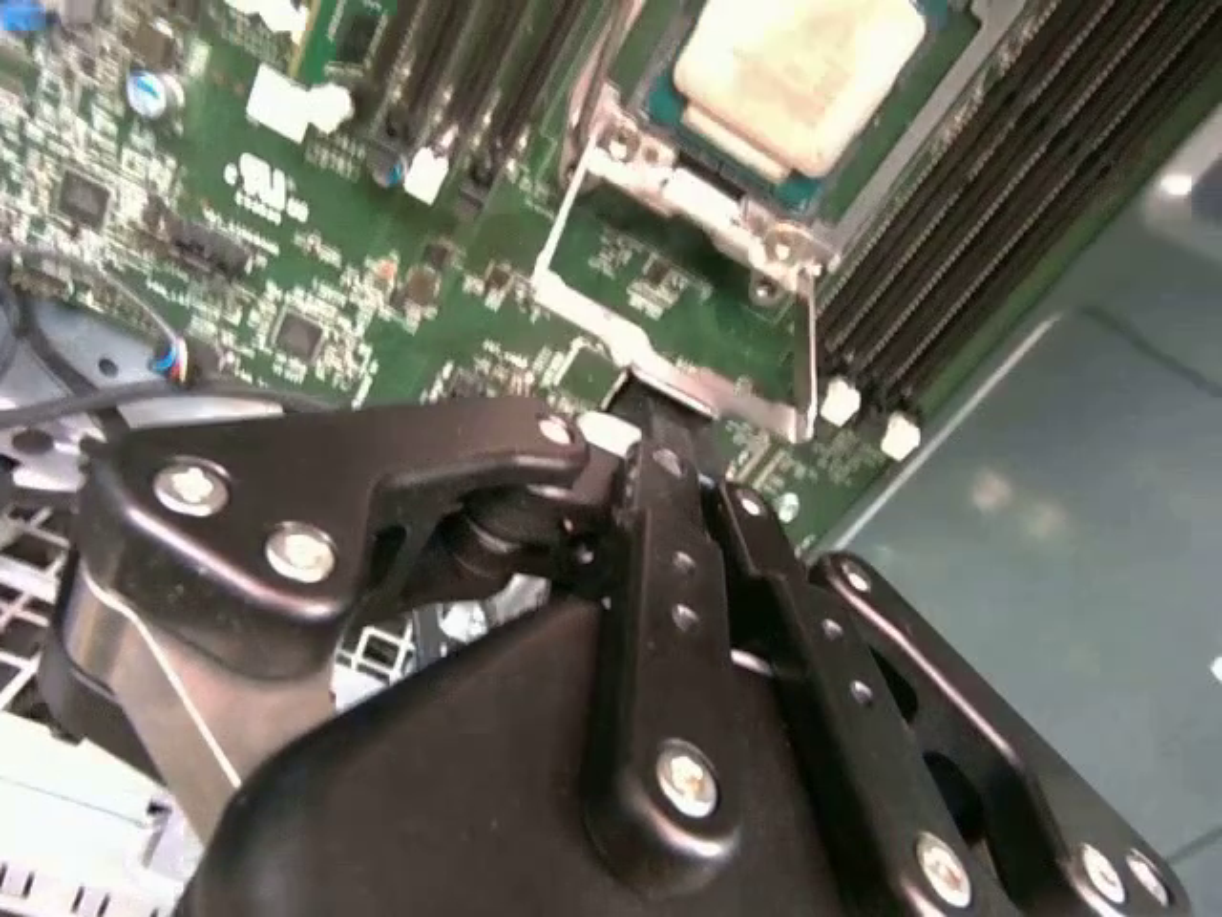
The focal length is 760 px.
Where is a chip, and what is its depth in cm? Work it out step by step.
Position in the image: (83, 201)
Opposite edges: (60, 192), (105, 207)
Span in pixels = sqrt((105 - 60)^2 + (207 - 192)^2) = 47 px
Real span: about 1.1 cm
Depth = focal length * real span / span in pixels = 760 * 1.1 / 47 = 17.8 cm
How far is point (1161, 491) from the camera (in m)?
0.145
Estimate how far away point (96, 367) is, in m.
0.221
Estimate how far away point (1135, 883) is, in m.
0.080
